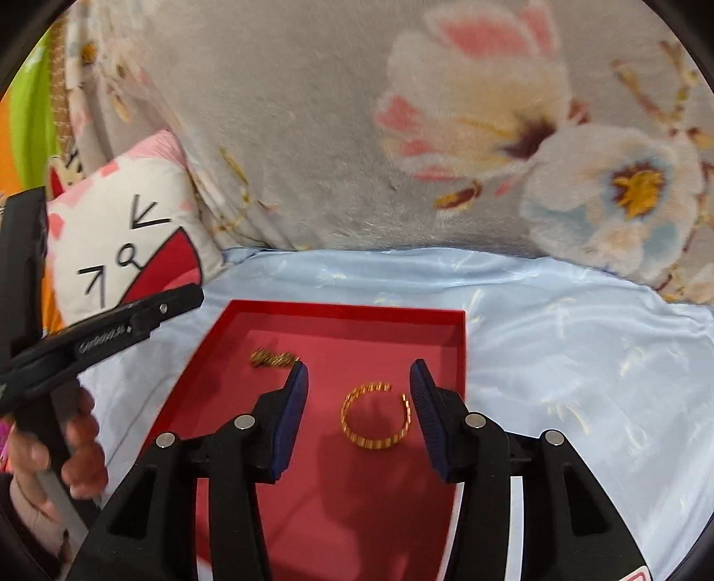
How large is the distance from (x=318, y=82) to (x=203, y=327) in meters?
0.323

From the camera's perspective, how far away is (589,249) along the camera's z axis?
8.59 inches

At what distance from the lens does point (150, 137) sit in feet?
1.146

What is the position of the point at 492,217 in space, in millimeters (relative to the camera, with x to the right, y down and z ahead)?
(140, -86, 256)

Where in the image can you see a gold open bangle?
[375,419]

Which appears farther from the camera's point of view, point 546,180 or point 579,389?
point 546,180

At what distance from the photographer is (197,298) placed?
171 millimetres

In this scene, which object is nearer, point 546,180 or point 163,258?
point 546,180

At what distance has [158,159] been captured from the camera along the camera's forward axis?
346 mm

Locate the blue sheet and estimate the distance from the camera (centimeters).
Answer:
(580, 340), 19.0 centimeters

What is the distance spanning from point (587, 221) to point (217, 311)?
0.454 m

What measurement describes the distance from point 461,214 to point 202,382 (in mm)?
322

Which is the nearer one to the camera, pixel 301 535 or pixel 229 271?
pixel 301 535

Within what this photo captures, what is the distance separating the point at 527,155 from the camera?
18.5 centimetres

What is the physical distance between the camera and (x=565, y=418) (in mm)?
160

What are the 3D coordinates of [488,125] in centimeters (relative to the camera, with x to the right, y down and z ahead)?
(11.0, -14.8, 18.1)

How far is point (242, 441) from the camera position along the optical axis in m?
0.065

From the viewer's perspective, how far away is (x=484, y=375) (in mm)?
215

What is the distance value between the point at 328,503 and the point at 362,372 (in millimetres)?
122
